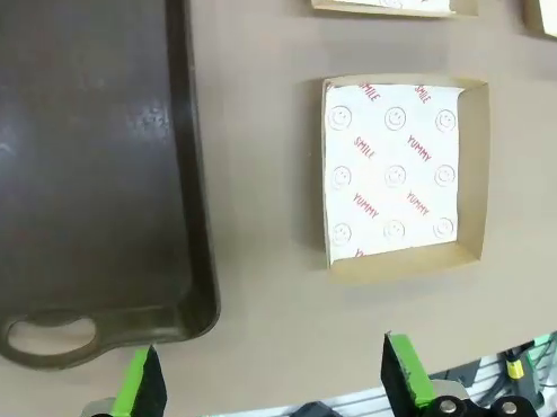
1. For this photo, is pixel column 519, row 43 or pixel column 460, row 333 closer to the camera? Reply in plain English.
Looking at pixel column 519, row 43 and pixel column 460, row 333, the camera sits closer to pixel column 519, row 43.
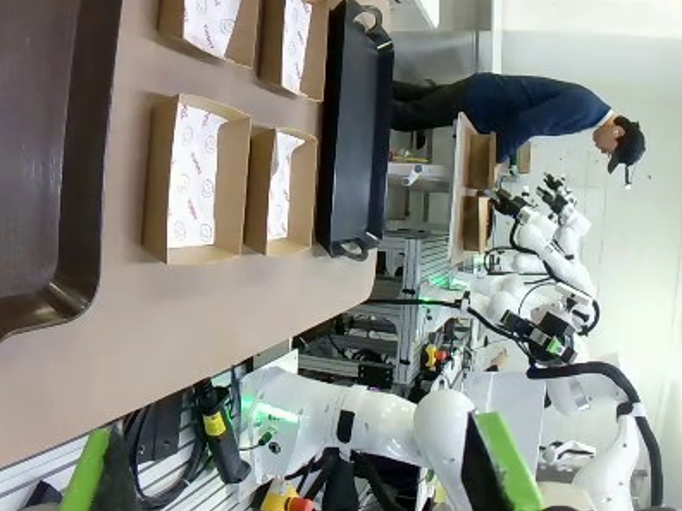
2. For this photo, is pixel column 488, row 42 or pixel column 675, row 293 closer to the camera? Reply in plain English.
Looking at pixel column 488, row 42 and pixel column 675, row 293, the camera sits closer to pixel column 488, row 42.
